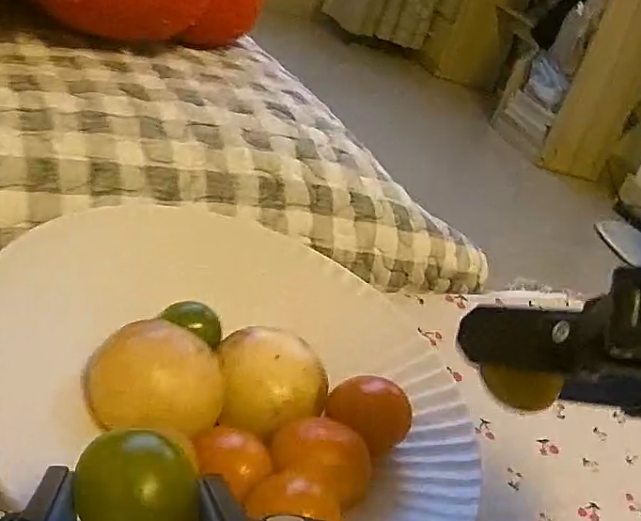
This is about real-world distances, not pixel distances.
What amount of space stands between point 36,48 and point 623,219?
1.774 metres

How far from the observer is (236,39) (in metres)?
0.500

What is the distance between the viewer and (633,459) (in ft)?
1.278

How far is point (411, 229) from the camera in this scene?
0.424 m

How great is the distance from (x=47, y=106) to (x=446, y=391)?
23.6 cm

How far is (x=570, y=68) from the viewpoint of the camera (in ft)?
5.858

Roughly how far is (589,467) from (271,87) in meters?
0.303

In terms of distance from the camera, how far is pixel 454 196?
1.542 m

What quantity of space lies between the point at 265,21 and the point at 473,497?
82.38 inches

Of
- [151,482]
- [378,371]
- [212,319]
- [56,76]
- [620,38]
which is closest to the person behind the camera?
[151,482]

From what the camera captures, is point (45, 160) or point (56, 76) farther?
point (56, 76)

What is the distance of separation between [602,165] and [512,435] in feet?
6.028

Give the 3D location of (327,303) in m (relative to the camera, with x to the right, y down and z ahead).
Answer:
(0.003, 0.020, 0.330)

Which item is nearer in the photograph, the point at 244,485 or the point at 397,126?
the point at 244,485

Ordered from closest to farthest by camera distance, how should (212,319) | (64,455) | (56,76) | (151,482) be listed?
(151,482) < (64,455) < (212,319) < (56,76)

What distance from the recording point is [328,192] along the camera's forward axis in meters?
0.391

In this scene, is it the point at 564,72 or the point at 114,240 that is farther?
the point at 564,72

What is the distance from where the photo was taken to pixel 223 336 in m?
0.307

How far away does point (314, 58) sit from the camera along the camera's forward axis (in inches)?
78.62

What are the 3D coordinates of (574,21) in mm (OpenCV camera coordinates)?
(711, -634, 1721)

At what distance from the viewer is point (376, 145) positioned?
5.321 feet

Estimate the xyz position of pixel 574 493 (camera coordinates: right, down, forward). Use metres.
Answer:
(0.143, 0.118, 0.346)

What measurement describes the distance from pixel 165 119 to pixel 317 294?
123 millimetres
